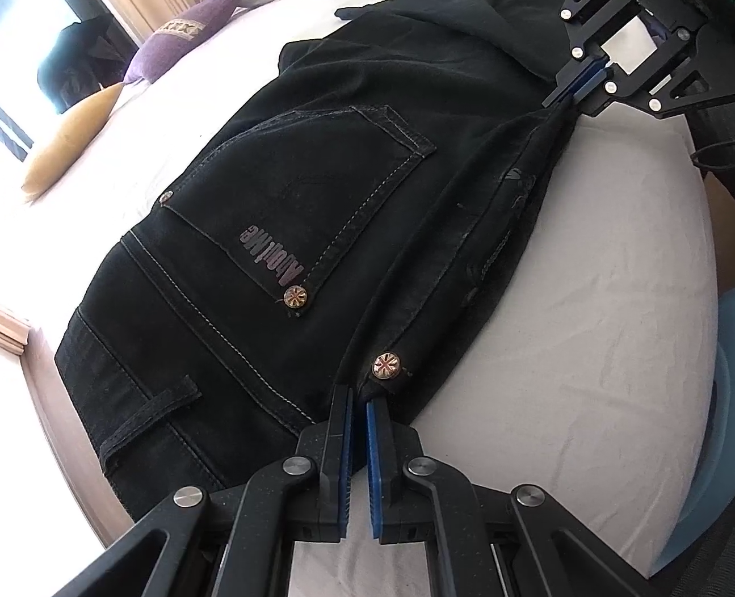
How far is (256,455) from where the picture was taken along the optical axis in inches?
5.49

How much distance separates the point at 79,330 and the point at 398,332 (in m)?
0.20

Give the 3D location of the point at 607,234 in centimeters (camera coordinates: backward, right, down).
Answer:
(-16.8, 14.1, -3.8)

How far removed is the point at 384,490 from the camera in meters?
0.07

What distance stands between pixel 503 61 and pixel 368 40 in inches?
5.07

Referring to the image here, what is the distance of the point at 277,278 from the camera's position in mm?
177

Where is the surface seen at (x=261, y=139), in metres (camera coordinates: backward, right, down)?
(-0.203, -0.068, -0.103)

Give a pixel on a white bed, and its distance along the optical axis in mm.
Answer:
(595,311), 154 mm

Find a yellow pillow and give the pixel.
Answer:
[67, 141]

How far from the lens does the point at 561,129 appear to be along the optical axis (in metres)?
0.20

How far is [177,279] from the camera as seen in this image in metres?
0.17

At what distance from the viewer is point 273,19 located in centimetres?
66.8

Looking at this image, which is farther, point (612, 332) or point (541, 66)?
point (541, 66)

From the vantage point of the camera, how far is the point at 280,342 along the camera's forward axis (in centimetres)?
16.4

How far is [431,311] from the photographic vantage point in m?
0.16

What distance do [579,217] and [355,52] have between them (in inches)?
8.99

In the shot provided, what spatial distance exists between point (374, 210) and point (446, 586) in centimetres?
17.2

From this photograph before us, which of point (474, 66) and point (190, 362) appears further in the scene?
point (474, 66)

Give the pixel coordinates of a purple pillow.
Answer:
(180, 38)

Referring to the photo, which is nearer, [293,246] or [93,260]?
[293,246]
